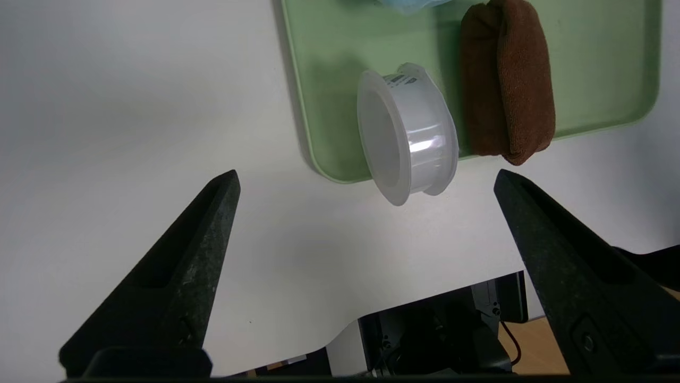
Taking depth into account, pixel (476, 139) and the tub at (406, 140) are 4.8in apart.
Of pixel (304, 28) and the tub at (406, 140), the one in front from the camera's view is the tub at (406, 140).
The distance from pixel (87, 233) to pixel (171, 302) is 11.3in.
